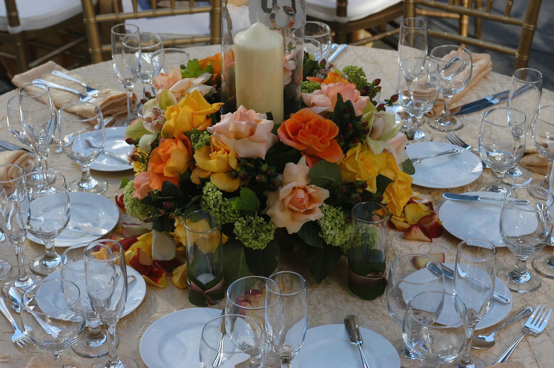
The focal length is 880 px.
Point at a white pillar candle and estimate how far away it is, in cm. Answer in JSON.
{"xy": [260, 70], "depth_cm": 129.1}
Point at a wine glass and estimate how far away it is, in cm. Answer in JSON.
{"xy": [530, 107], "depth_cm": 159.9}
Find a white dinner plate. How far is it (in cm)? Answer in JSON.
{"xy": [494, 305], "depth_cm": 125.4}
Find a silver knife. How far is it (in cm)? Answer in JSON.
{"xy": [479, 198], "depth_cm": 147.2}
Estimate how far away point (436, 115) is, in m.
1.745
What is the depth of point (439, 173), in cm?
154.7
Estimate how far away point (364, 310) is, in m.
1.266
